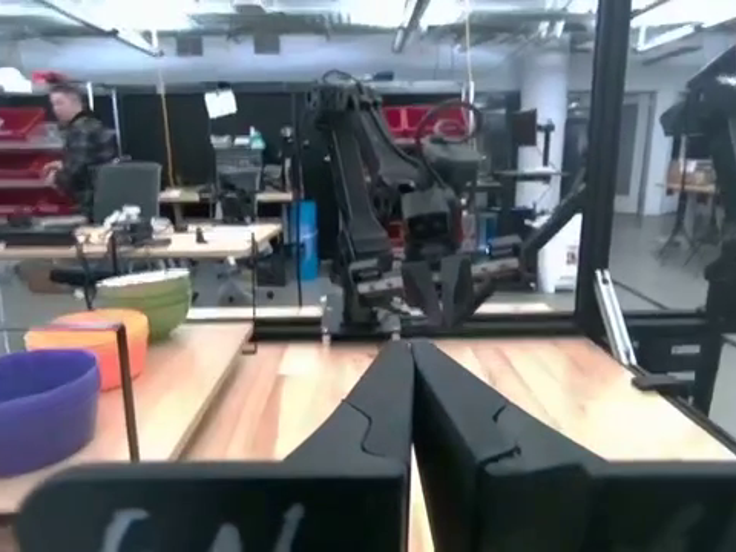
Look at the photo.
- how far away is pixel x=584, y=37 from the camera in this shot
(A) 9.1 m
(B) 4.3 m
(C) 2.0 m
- B
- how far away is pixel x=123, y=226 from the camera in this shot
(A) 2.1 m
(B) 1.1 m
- A
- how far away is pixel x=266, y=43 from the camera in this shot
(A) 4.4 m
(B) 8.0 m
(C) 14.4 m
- A
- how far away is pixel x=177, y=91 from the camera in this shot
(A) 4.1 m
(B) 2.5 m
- A
